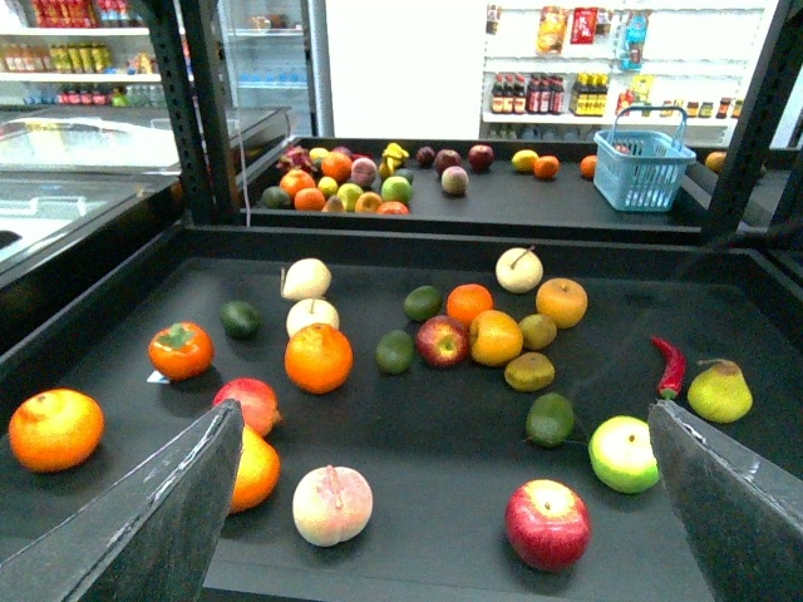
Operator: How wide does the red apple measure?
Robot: ~8.2 centimeters.
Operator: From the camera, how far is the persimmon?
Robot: ~73.3 centimeters.
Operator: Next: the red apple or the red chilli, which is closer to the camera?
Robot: The red apple.
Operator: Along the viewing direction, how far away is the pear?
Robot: ~69.5 centimeters.
